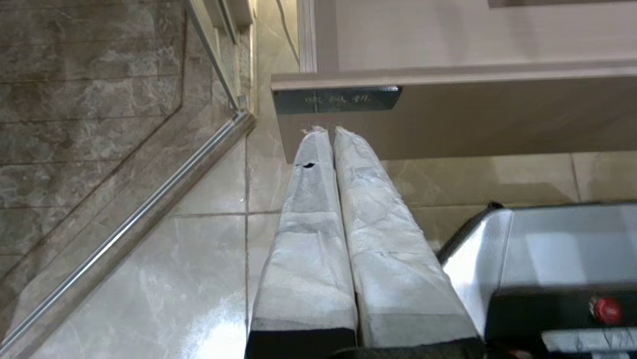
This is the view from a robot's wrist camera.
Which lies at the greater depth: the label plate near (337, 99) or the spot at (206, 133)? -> spot at (206, 133)
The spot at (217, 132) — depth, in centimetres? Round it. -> 70
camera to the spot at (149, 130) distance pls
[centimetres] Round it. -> 71
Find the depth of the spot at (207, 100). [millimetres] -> 724
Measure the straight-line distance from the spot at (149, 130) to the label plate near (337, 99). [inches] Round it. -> 20
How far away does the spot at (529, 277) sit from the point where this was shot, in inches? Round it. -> 19
